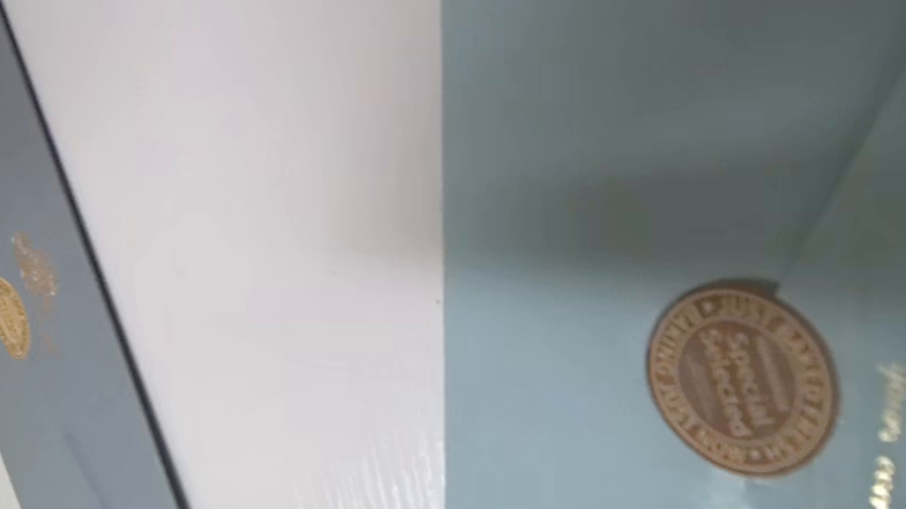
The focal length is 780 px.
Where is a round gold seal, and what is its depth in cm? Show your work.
Location: (742, 375)
Edge pixels: (704, 457), (781, 303)
Apparent size = √((781 - 704)² + (457 - 303)²) = 172 px
Physical size ≈ 2.5 cm
Depth = focal length · physical size / apparent size = 780 · 2.5 / 172 = 11.3 cm
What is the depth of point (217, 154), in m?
0.168
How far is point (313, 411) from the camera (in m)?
0.171
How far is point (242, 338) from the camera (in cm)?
18.0
